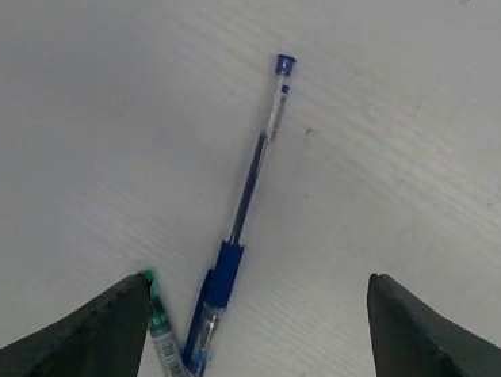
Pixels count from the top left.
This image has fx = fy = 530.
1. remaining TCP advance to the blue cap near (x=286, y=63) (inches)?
Still 4.3 inches.
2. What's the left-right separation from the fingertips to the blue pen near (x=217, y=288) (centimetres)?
2.4 centimetres to the left to line up with the blue pen near (x=217, y=288).
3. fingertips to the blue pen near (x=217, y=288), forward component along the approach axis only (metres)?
I'd say 0.046 metres.
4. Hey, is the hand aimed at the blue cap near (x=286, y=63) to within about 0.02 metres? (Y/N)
Y
